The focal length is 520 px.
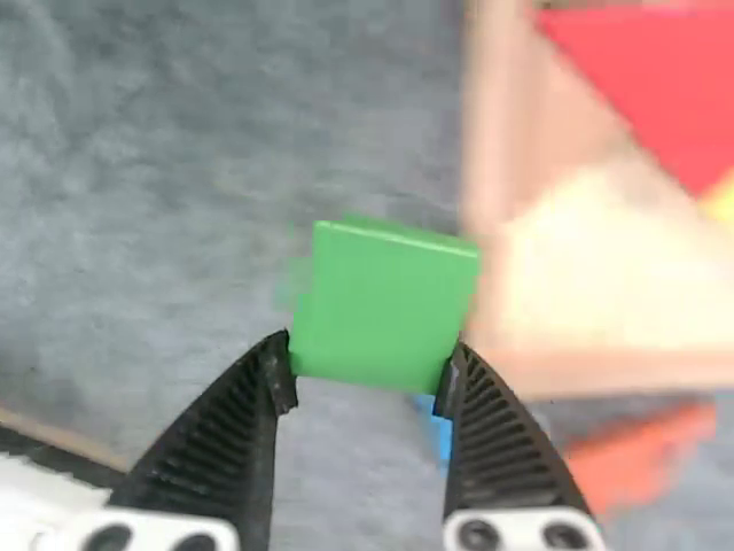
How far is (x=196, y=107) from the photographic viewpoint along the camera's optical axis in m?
0.132

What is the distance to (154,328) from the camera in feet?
0.527

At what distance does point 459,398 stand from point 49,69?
0.126 meters

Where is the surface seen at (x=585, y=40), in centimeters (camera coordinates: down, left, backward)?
(-5.3, -4.6, -11.7)

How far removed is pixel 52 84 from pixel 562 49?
12.4cm

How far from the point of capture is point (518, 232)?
142mm

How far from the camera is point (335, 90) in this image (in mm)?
130

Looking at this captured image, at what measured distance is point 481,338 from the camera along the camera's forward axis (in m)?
0.158

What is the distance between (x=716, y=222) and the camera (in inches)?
5.64

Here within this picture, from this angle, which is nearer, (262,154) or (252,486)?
(252,486)

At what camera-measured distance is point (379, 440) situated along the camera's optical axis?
18.1 centimetres

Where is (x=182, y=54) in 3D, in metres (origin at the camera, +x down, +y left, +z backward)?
(-0.054, 0.048, -0.126)

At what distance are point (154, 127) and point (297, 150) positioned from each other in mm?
37

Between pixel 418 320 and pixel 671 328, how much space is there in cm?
9.2

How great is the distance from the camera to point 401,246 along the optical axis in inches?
4.20

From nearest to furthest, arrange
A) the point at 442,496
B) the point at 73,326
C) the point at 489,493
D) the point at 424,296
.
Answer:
the point at 489,493 → the point at 424,296 → the point at 73,326 → the point at 442,496

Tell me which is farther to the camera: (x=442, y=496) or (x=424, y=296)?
(x=442, y=496)

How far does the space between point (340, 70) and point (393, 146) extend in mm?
23

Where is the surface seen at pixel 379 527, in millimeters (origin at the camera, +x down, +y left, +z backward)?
(97, 0, -200)

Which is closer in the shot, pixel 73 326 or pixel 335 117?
pixel 335 117

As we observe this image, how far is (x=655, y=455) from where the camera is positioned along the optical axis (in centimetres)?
17.0

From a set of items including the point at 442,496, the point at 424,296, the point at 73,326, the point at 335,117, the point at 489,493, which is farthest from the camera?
the point at 442,496

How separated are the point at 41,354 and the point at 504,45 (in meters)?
0.162
